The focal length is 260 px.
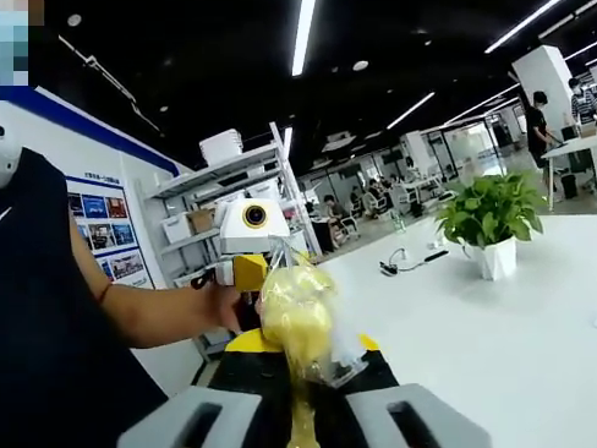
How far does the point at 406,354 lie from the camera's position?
1.719 feet

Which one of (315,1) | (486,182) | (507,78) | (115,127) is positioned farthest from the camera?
(507,78)

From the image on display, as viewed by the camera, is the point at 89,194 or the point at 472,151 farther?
the point at 472,151

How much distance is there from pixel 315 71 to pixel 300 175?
2929 mm

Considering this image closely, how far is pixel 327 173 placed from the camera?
5718 millimetres

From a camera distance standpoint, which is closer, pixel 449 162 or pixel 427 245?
pixel 427 245

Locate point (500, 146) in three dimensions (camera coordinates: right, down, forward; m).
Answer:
(4.381, -1.627, 4.117)

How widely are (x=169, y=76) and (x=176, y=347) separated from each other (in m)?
2.60

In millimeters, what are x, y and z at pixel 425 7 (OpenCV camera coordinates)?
(1367, -2325, 1789)

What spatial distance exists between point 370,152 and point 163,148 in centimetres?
432.4

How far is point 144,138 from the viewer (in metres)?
2.62

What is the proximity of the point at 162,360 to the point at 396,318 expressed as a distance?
72.18 inches

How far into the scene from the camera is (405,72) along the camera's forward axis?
3.34m

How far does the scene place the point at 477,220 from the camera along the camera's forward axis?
1.929 feet

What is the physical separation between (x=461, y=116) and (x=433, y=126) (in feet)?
2.43

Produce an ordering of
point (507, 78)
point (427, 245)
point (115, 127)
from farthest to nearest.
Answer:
point (507, 78) > point (115, 127) > point (427, 245)

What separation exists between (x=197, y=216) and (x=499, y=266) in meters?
2.29

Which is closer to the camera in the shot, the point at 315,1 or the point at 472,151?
the point at 315,1

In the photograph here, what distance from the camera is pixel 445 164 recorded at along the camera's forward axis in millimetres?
4856

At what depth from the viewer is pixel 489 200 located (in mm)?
565

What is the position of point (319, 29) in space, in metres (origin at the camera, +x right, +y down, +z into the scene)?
(0.208, -1.971, 2.078)

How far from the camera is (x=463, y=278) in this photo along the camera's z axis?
2.419 feet

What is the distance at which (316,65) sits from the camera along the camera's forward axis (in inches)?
108.62
